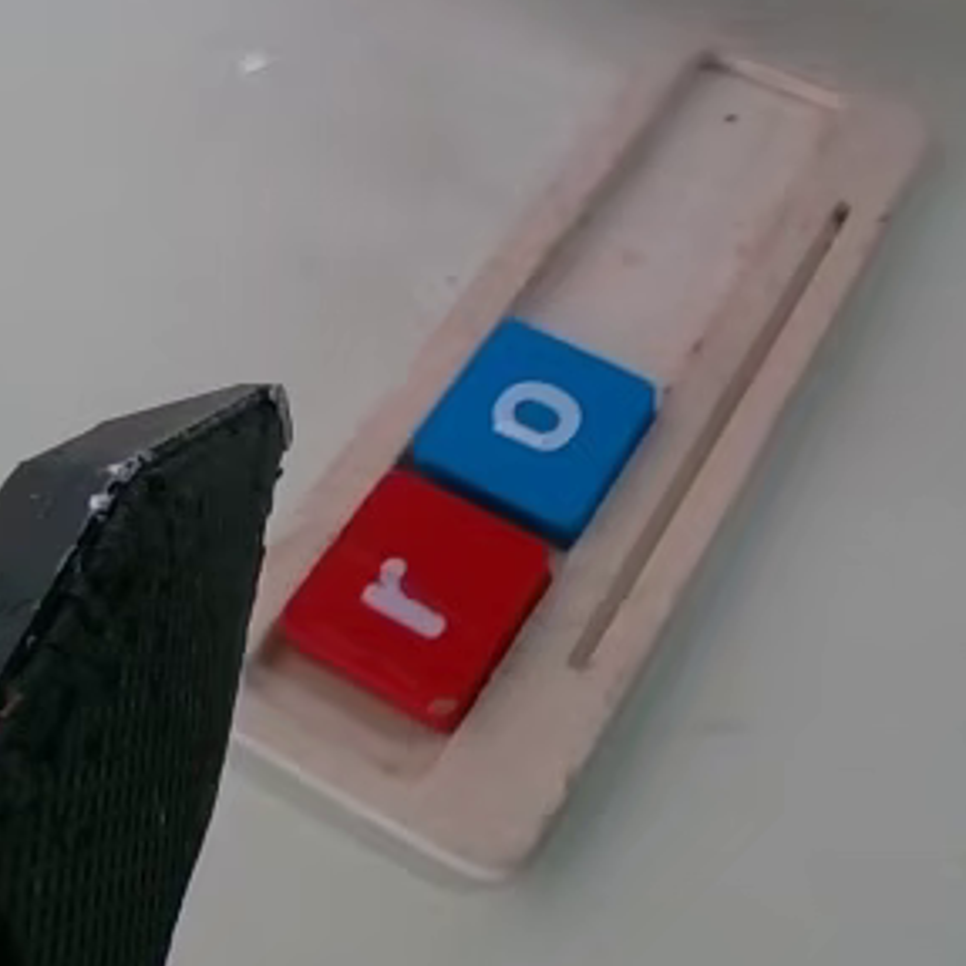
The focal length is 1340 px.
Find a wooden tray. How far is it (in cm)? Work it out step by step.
Pixel: (695, 247)
Endpoints: (423, 354), (723, 520)
Span in the image = √((723 − 423)² + (520 − 354)²) = 343 px
True span ≈ 6.0 cm
Depth = focal length × true span ÷ span in the image = 1340 × 6.0 ÷ 343 = 23.4 cm
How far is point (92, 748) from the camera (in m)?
0.07
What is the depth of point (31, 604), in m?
0.07
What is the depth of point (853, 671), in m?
0.20
